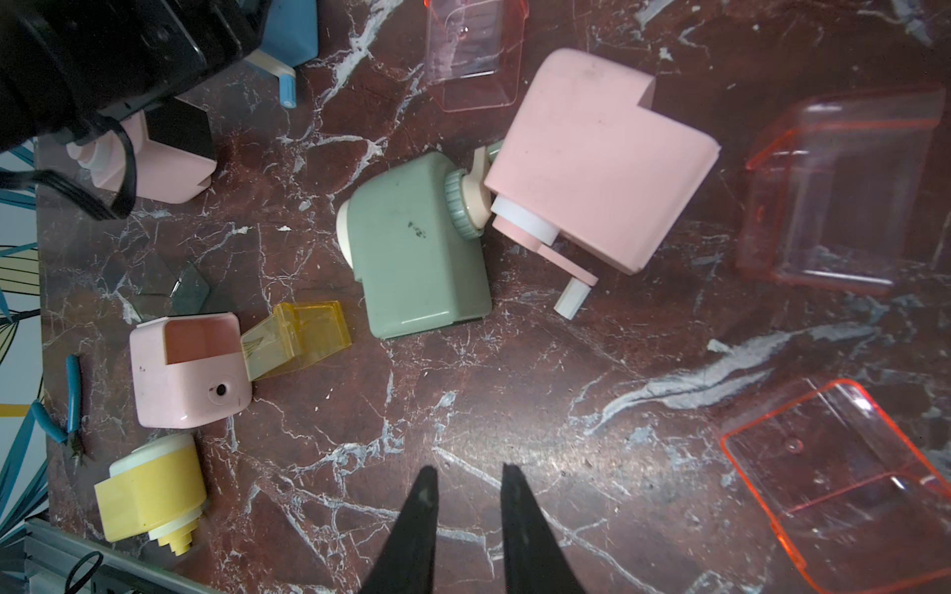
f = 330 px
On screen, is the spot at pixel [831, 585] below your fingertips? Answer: Yes.
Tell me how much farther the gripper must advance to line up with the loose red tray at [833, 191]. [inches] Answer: 1.9in.
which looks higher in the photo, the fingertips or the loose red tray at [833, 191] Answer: The loose red tray at [833, 191].
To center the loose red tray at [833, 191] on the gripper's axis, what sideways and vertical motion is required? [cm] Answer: 11.7cm to the right and 6.7cm up.
